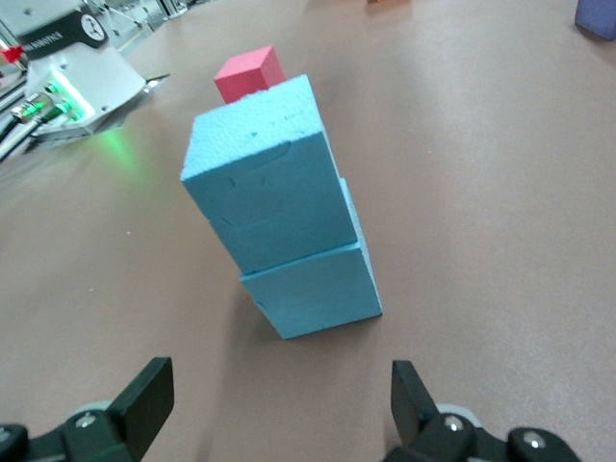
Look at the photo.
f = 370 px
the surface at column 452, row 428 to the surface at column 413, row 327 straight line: 4 in.
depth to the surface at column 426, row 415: 4 in.
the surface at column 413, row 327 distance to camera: 8 in.
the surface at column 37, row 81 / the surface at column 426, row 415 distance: 29 in.
